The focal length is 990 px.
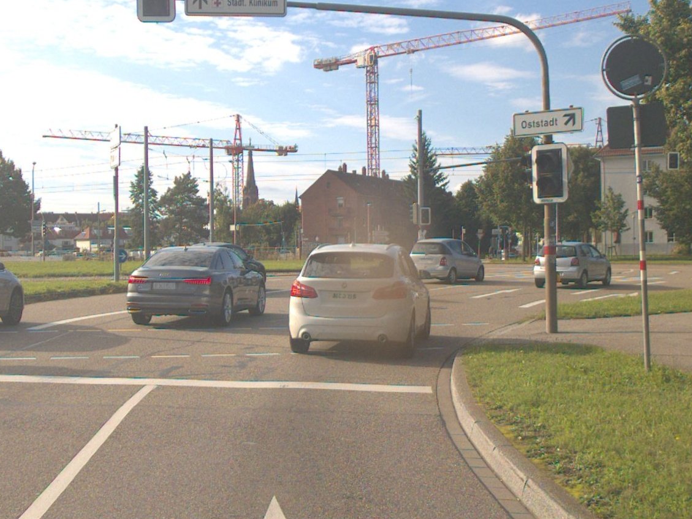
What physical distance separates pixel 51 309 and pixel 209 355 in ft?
33.0

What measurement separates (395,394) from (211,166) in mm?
62415

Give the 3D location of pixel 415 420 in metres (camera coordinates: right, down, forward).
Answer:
(0.63, 1.39, 9.03)

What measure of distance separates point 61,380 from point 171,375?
4.36ft

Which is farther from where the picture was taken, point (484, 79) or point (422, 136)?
point (422, 136)

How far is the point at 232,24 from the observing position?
55.5 feet

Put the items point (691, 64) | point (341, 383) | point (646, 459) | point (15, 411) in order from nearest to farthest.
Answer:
point (646, 459) → point (15, 411) → point (341, 383) → point (691, 64)

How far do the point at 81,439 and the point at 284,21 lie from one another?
427 inches

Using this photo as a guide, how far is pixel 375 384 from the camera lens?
11273mm

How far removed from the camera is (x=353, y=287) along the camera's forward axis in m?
13.4

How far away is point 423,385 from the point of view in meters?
11.2

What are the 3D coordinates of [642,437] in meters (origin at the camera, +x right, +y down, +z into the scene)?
(2.09, 1.20, 7.21)

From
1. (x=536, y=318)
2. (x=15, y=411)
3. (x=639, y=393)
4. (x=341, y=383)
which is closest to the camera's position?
(x=15, y=411)

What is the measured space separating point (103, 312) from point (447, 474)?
1575 centimetres

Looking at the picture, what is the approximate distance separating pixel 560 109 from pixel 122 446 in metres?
12.0

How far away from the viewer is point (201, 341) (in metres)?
15.7

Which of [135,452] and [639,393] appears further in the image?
[639,393]

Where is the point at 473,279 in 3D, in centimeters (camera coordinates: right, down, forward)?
(469, 71, 3705)

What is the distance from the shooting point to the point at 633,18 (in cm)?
2746

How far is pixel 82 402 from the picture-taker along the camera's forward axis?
9482 mm

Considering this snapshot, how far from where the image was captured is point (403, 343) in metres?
13.8

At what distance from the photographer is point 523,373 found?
10.6 m
